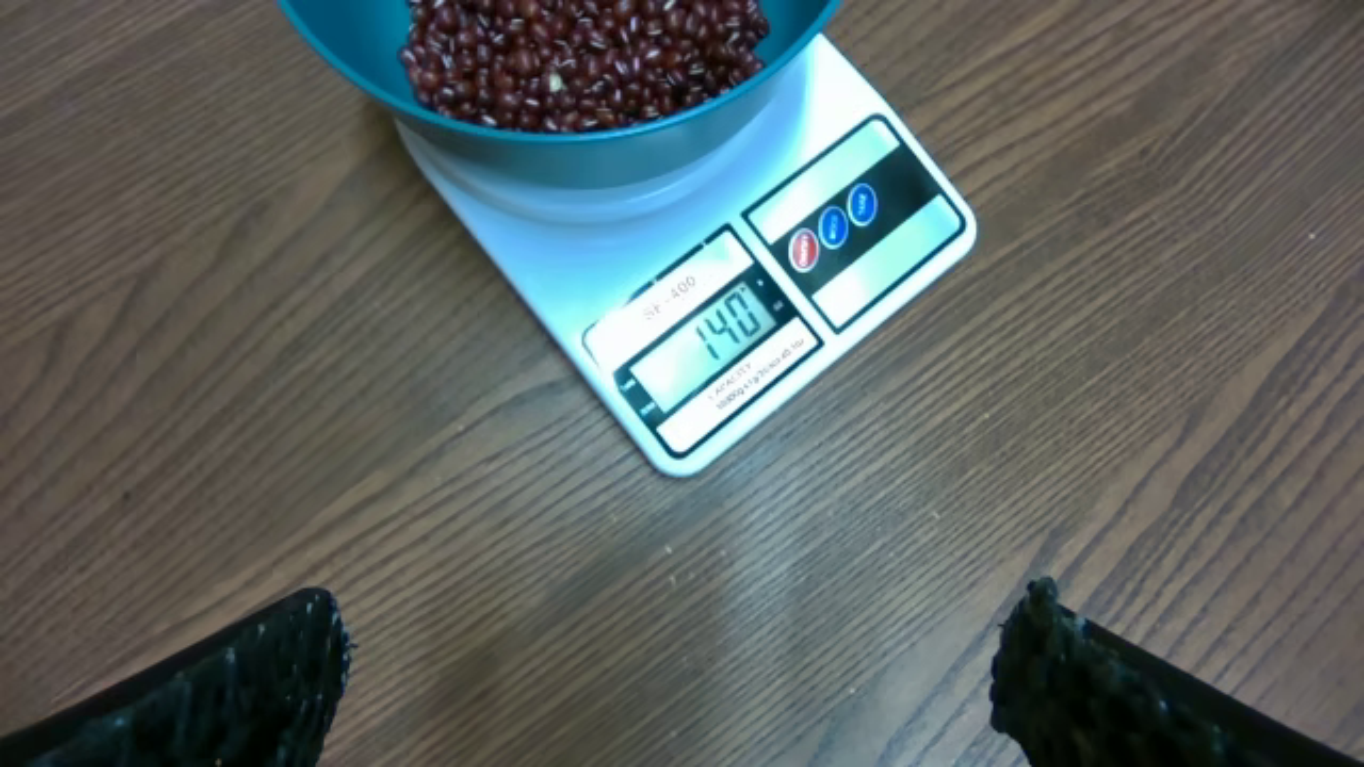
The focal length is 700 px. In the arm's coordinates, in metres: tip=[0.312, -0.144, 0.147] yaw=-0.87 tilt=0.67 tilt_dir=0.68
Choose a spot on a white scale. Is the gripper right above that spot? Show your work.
White scale: pixel (708, 278)
Where the gripper would land: (675, 574)
Gap right in the picture ≈ 0.010 m
Gap up in the picture ≈ 0.103 m
Picture right, in the arm's axes = (cos(yaw), sin(yaw)) = (cos(-0.87), sin(-0.87)) = (0.645, -0.764)
Picture up, in the arm's axes = (-sin(yaw), cos(yaw)) = (0.764, 0.645)
Move = gap right × picture right + gap up × picture up = 0.010 × (0.645, -0.764) + 0.103 × (0.764, 0.645) = (0.085, 0.059) m
Goal = tip + move = (0.312, -0.144) + (0.085, 0.059) = (0.397, -0.085) m
Length of the move = √(0.085² + 0.059²) = 0.103 m
Lined up (within 0.02 m)? 0.103 ≥ 0.02, so no
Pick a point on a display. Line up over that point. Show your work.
Display: pixel (708, 341)
Where the gripper would land: (675, 574)
Gap right in the picture ≈ 0.010 m
Gap up in the picture ≈ 0.080 m
Picture right, in the arm's axes = (cos(yaw), sin(yaw)) = (cos(-0.87), sin(-0.87)) = (0.645, -0.764)
Picture up, in the arm's axes = (-sin(yaw), cos(yaw)) = (0.764, 0.645)
Move = gap right × picture right + gap up × picture up = 0.010 × (0.645, -0.764) + 0.080 × (0.764, 0.645) = (0.068, 0.044) m
Goal = tip + move = (0.312, -0.144) + (0.068, 0.044) = (0.380, -0.100) m
Length of the move = √(0.068² + 0.044²) = 0.081 m
Already lined up (within 0.02 m)? 0.081 ≥ 0.02, so no
